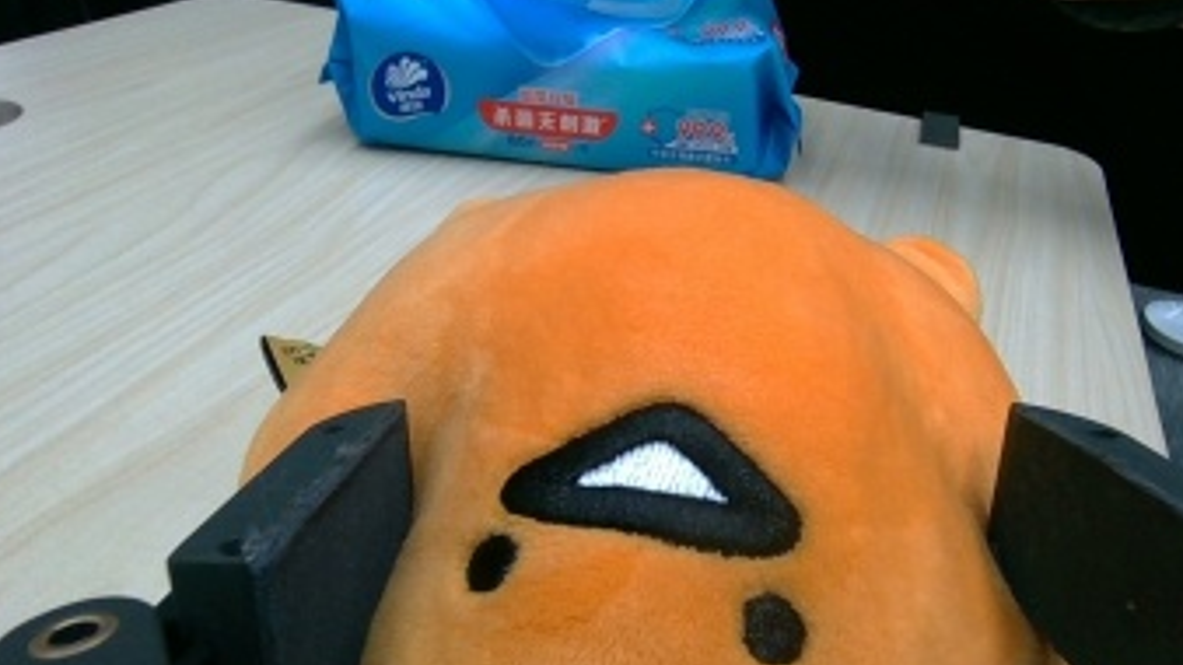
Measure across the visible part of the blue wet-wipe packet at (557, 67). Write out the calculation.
Real size ≈ 20.0 cm
Opposite edges: (331, 58), (792, 78)
Size in pixels = sqrt((792 - 331)^2 + (78 - 58)^2) = 461 px
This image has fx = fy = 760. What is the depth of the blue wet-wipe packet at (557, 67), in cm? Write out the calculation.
Distance from the camera = focal length * real size / size in pixels = 760 * 20.0 / 461 = 33.0 cm
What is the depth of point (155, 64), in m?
0.421
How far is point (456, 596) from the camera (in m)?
0.080
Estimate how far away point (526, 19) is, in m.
0.316
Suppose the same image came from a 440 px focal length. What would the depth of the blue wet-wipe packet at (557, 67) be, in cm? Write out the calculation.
Distance from the camera = focal length * real size / size in pixels = 440 * 20.0 / 461 = 19.1 cm
